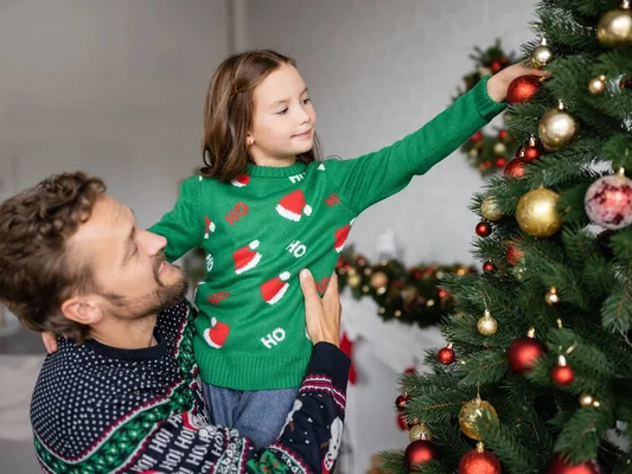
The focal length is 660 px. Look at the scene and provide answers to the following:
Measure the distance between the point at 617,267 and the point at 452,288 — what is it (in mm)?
340

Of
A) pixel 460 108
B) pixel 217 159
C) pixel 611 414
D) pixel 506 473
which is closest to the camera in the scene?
pixel 611 414

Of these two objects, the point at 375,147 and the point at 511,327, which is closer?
the point at 511,327

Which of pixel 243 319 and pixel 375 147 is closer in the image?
pixel 243 319

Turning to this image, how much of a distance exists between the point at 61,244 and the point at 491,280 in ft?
2.45

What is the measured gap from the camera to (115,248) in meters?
1.20

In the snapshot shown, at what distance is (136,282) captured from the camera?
48.6 inches

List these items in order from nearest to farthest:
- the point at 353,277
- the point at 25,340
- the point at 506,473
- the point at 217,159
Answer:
1. the point at 506,473
2. the point at 217,159
3. the point at 353,277
4. the point at 25,340

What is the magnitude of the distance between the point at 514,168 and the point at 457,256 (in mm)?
1918

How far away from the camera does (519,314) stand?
1.05 m

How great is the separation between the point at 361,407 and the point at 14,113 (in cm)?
305

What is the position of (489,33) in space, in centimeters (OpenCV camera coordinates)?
(72, -85, 275)

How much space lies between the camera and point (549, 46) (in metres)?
1.00

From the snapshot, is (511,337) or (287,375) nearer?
(511,337)

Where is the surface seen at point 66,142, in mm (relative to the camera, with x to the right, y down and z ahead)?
(-1766, -669, 4709)

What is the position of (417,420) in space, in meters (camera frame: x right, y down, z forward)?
(0.18, 0.32, 1.15)

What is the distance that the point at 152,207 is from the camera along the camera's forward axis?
16.4 ft

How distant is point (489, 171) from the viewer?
2.63 m

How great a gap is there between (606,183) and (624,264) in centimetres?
11

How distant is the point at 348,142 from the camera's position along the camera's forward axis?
3.97 m

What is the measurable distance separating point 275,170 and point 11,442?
164 cm

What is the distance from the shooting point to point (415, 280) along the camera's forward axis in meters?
2.85

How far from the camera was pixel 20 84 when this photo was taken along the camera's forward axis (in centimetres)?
450
